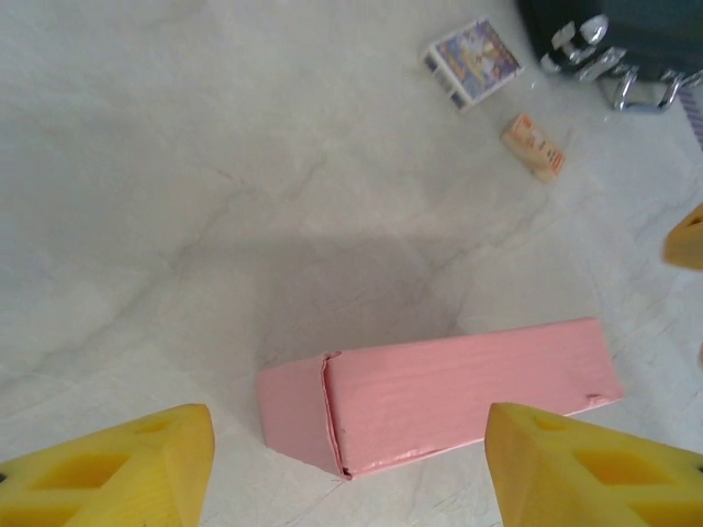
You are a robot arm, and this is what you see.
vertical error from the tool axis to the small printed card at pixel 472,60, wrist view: Up: 6.9 cm
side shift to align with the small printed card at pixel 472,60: Right: 10.7 cm
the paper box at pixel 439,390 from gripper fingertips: 8.3 cm
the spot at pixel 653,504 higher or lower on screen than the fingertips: Lower
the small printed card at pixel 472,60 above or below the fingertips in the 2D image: Above
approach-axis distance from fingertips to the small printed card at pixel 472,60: 33.0 cm
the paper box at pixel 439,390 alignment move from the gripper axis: Right: 3.6 cm, then down: 4.4 cm
